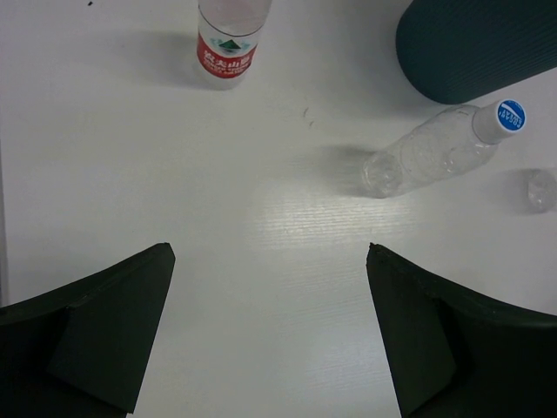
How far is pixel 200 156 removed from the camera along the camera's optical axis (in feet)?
1.349

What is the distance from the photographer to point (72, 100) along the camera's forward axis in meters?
0.385

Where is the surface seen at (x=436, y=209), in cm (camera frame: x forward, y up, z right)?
(47.7, 0.0, 21.7)

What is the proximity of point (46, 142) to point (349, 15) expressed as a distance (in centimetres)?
41.6

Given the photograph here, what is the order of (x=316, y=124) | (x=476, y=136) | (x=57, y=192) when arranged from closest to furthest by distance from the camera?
(x=476, y=136), (x=57, y=192), (x=316, y=124)

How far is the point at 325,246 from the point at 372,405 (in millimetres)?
213

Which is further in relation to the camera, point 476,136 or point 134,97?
point 134,97

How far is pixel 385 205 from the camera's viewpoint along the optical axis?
0.460 m

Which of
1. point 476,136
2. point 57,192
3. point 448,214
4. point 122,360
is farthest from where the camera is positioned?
point 448,214

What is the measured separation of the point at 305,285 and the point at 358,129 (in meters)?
0.218

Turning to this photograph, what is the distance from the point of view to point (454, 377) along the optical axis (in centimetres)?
7.5

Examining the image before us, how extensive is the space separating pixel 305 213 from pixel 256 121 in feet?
0.433

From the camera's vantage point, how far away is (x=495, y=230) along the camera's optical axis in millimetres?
496

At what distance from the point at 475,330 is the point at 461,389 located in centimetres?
1.6

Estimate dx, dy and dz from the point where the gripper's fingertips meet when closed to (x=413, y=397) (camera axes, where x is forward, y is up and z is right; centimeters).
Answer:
(-5.1, -3.6, 4.5)

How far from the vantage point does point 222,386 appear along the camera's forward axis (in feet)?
1.301

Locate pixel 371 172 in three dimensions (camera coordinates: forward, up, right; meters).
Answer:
(0.439, 0.047, 0.115)

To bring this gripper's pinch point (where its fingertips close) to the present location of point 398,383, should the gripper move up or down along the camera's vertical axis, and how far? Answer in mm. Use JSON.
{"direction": "down", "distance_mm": 39}

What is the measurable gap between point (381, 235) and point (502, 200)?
0.207 m

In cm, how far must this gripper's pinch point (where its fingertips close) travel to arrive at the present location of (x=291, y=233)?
28.0

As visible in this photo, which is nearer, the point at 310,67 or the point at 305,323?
the point at 305,323

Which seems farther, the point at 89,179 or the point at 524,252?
the point at 524,252

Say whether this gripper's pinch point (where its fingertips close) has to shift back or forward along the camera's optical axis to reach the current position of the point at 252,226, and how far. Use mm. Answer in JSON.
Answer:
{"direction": "forward", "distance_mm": 269}

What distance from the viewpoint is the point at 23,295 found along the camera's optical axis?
36.0 cm

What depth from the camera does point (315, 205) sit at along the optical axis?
0.438 meters

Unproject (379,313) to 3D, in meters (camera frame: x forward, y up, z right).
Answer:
(0.132, -0.041, 0.038)

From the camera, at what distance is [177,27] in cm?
41.7
